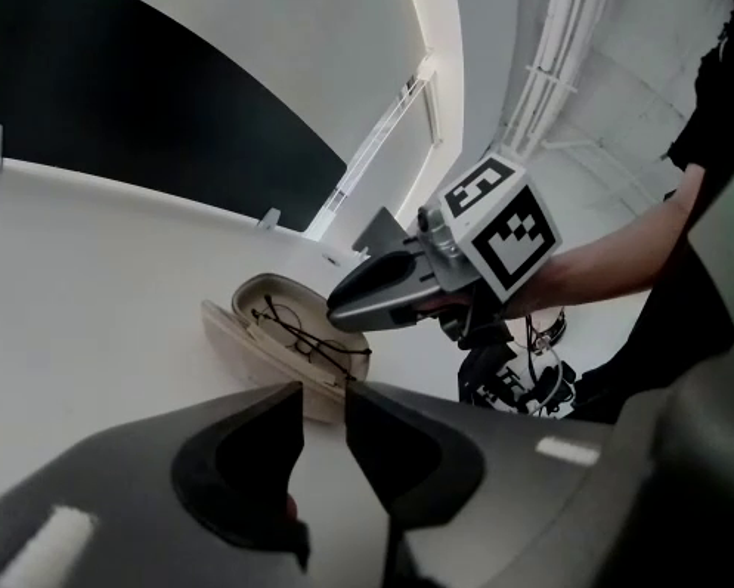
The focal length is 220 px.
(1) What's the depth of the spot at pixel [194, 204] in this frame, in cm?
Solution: About 31.1cm.
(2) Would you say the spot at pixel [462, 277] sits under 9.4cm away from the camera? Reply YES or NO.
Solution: NO.
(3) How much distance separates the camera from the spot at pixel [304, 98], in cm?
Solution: About 46.6cm.
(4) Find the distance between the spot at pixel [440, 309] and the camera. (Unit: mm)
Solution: About 182mm.
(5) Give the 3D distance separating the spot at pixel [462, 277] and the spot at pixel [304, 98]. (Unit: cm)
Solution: About 65.0cm.
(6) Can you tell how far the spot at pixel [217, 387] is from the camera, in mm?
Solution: About 143mm.
